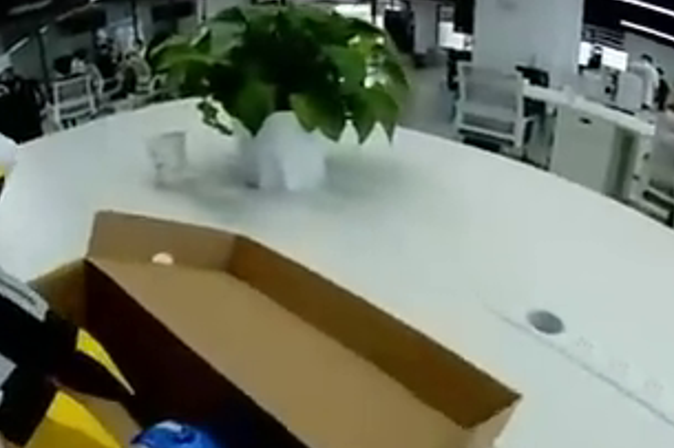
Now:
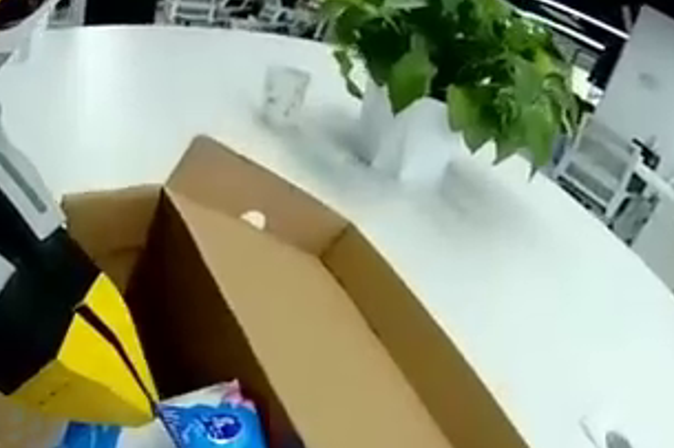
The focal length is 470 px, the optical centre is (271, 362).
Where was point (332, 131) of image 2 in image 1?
[220, 171]
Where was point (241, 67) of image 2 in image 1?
[125, 146]
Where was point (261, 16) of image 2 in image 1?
[138, 90]
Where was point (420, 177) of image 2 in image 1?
[306, 180]
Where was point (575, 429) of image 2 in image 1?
[490, 318]
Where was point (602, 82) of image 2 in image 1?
[467, 27]
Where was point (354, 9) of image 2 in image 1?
[195, 63]
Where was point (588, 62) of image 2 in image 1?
[449, 13]
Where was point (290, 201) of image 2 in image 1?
[186, 236]
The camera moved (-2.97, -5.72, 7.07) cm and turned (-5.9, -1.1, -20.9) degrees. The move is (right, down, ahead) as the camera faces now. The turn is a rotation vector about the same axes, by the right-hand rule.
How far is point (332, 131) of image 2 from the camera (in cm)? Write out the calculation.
Same point in image 1: (220, 171)
Lens distortion: too large to triangulate
Depth ≈ 66.3 cm
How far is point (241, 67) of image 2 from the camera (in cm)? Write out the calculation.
Same point in image 1: (125, 146)
Lens distortion: too large to triangulate
Depth ≈ 88.5 cm
